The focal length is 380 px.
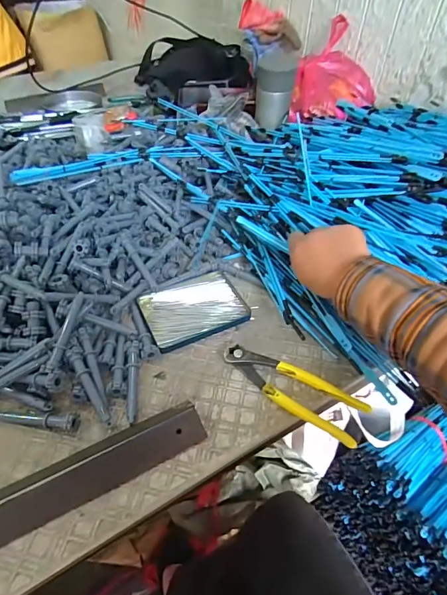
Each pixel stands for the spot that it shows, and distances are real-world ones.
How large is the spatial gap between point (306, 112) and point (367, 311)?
571mm

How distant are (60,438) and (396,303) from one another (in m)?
0.349

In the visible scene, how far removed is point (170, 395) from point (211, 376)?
50 mm

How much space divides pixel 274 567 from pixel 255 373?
31.0 centimetres

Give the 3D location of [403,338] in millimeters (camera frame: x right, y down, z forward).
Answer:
(151, 34, 319)

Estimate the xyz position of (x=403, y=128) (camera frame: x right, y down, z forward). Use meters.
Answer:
(0.273, -0.256, 0.577)

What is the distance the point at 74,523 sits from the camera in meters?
0.336

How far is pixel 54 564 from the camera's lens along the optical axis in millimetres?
317

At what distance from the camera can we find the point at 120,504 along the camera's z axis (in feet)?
1.135

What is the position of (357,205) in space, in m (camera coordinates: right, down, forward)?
(0.180, -0.125, 0.513)

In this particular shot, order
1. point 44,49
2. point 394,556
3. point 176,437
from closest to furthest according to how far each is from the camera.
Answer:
point 176,437 → point 394,556 → point 44,49

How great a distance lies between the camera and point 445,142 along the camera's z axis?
523 mm

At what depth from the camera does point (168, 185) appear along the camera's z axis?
639 millimetres

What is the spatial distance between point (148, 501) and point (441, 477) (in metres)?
0.622

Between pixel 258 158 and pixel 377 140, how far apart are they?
18.3 centimetres

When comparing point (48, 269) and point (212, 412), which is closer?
point (212, 412)

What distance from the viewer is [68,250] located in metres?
0.491

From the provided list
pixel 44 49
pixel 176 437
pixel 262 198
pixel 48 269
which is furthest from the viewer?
pixel 44 49

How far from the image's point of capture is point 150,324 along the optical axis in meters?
0.482

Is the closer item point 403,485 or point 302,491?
point 403,485

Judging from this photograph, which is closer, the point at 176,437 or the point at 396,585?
the point at 176,437

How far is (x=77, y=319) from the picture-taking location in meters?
0.432

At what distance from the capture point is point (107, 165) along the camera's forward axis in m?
0.628
